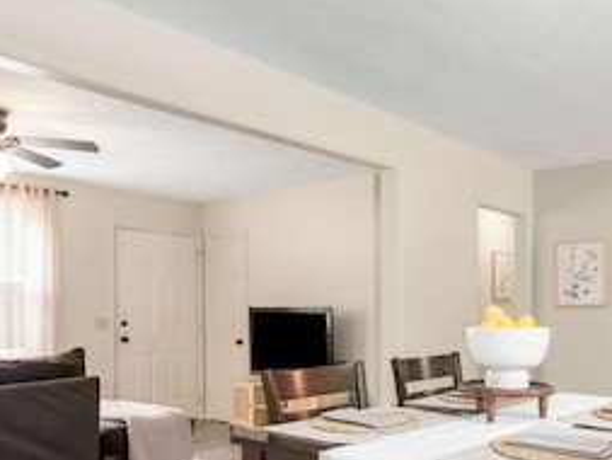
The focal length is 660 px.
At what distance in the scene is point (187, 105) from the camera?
2865 millimetres

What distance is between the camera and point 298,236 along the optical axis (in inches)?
255

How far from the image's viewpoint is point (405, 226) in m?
3.97

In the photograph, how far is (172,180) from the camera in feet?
20.2

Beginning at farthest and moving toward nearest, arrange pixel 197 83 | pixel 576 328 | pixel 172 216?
pixel 172 216 → pixel 576 328 → pixel 197 83

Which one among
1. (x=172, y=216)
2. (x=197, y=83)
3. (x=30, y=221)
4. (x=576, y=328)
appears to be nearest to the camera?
(x=197, y=83)

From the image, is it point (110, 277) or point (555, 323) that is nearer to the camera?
point (555, 323)

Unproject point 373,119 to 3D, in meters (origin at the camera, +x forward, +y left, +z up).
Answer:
(3.81, -0.41, 0.60)

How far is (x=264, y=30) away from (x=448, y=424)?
1812 mm

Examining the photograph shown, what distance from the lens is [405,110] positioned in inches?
151

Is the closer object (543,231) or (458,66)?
(458,66)

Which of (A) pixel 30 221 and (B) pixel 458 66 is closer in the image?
(B) pixel 458 66

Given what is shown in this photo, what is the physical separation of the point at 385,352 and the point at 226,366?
135 inches

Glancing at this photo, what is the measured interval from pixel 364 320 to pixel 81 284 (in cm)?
261

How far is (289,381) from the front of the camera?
78.2 inches

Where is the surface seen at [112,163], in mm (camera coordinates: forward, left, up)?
(5516, 1481, 478)

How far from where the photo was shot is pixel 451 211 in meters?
4.36

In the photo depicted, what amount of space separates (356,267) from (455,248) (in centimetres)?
173

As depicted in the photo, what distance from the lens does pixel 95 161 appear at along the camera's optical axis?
5.46 metres

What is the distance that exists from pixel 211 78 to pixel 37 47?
0.73m

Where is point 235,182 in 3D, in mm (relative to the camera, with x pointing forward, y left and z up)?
(6244, 600, 389)

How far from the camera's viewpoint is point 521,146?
4.52m

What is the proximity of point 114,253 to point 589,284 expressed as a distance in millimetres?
4339
